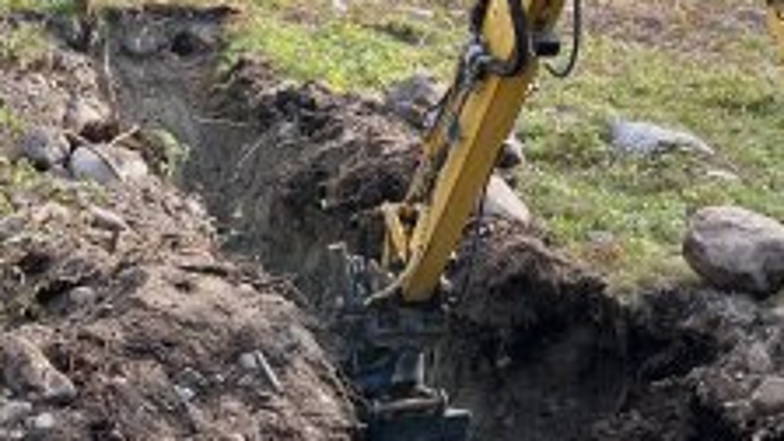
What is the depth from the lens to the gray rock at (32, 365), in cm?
633.2
